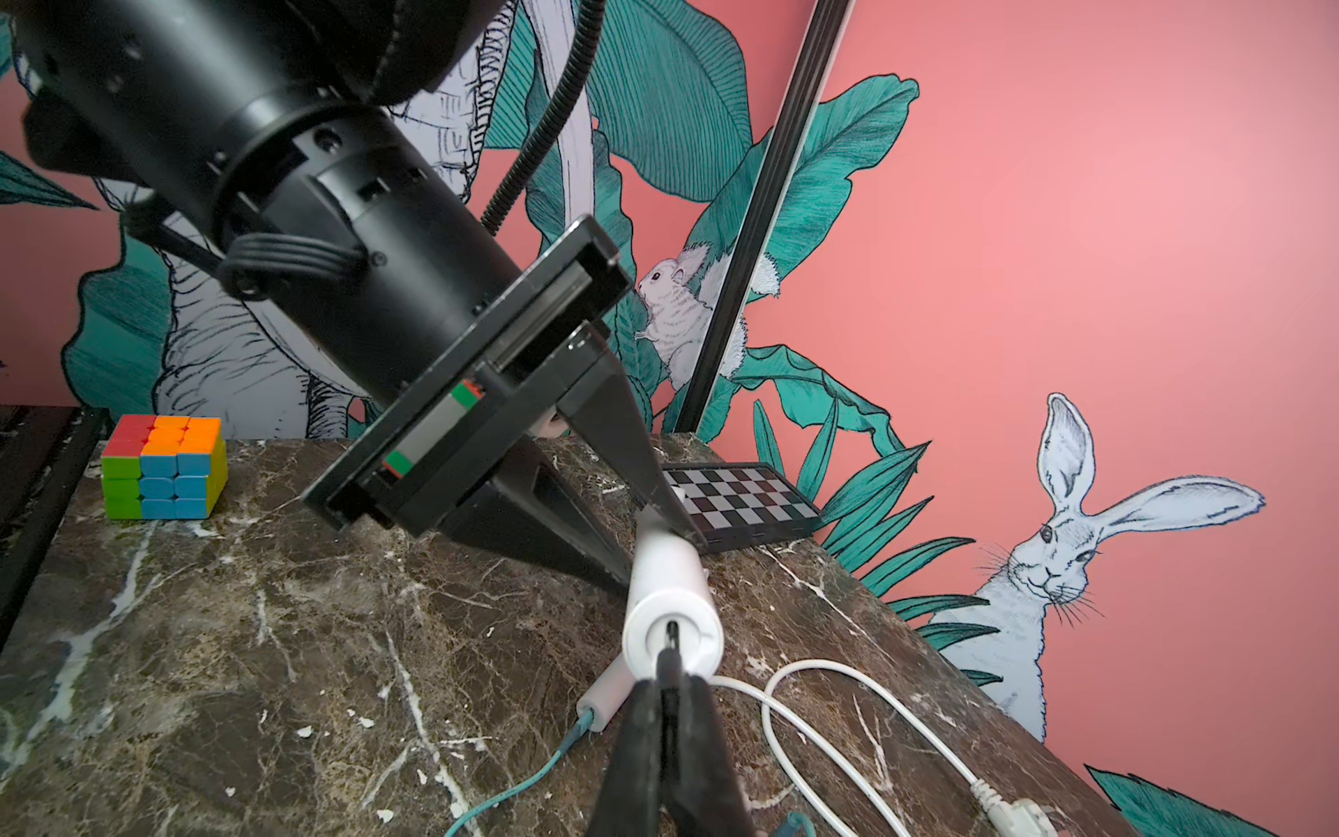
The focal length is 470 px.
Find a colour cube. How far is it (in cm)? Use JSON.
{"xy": [164, 457], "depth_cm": 34.0}
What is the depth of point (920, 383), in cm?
58.6
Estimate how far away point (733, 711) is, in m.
0.380
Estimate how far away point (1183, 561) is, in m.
0.422
